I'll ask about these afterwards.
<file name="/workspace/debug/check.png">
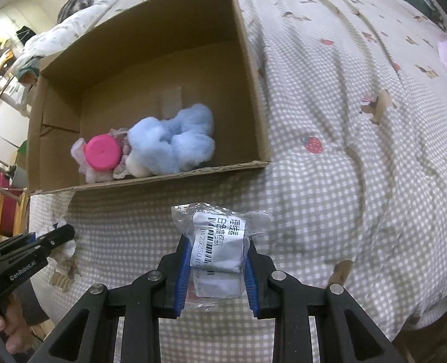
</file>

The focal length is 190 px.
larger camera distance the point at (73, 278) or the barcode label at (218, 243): point at (73, 278)
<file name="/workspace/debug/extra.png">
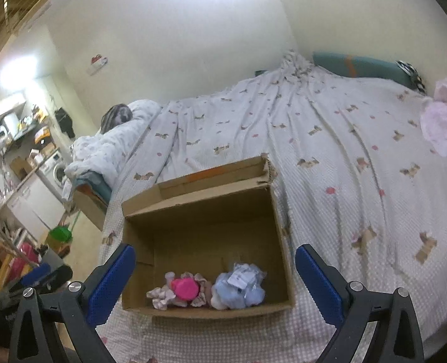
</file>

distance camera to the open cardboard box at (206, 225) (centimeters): 40
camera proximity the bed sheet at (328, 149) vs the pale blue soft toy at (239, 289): pale blue soft toy
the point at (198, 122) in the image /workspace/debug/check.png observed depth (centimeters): 18
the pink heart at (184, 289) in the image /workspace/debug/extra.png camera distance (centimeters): 30
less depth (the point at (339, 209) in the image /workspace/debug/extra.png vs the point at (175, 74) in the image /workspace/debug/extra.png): point at (339, 209) in the image /workspace/debug/extra.png
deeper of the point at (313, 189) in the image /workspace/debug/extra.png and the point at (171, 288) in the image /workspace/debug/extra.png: point at (313, 189) in the image /workspace/debug/extra.png
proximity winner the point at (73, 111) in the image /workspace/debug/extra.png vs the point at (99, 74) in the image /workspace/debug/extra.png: point at (99, 74) in the image /workspace/debug/extra.png
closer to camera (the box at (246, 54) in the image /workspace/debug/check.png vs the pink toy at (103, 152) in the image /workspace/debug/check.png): box
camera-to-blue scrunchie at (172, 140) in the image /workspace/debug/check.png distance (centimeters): 16
